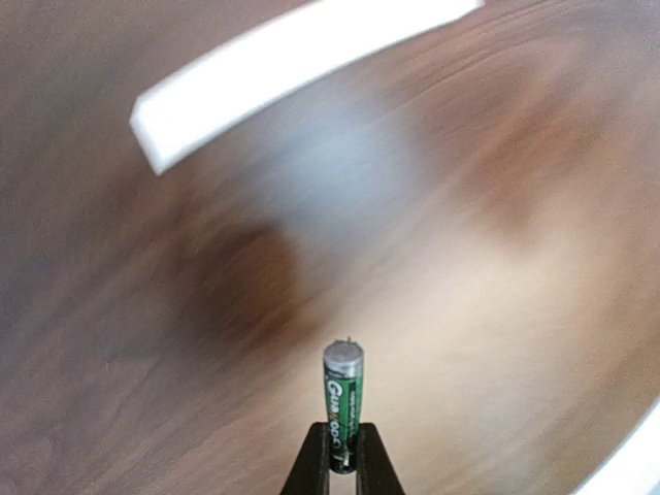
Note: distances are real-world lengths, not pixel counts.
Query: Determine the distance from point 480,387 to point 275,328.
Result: 10.1 cm
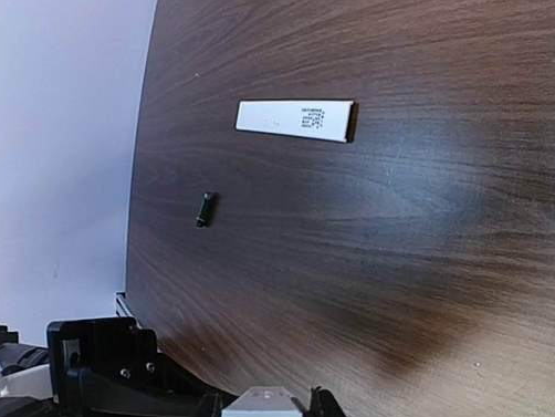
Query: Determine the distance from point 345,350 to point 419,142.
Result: 14.6 cm
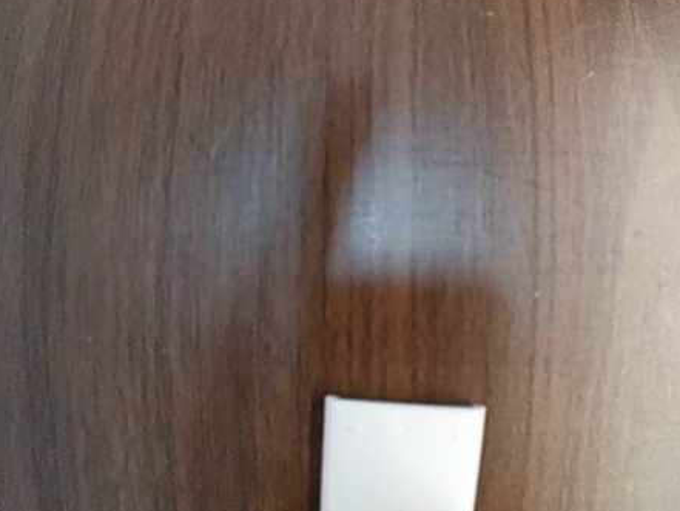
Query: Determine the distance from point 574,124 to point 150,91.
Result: 8.7 cm
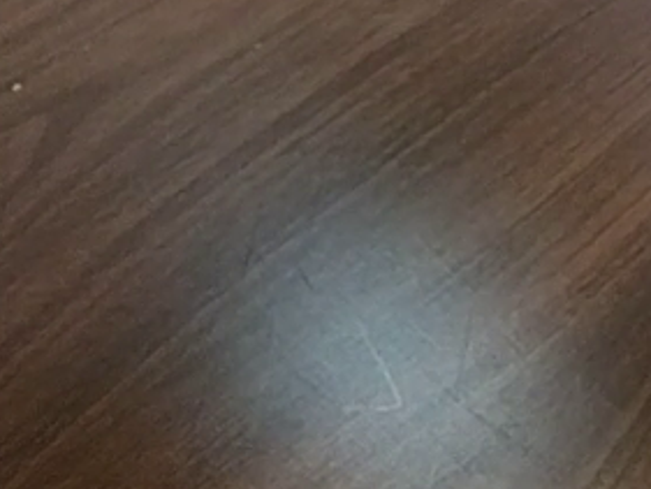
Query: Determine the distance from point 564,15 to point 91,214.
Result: 20.2 cm
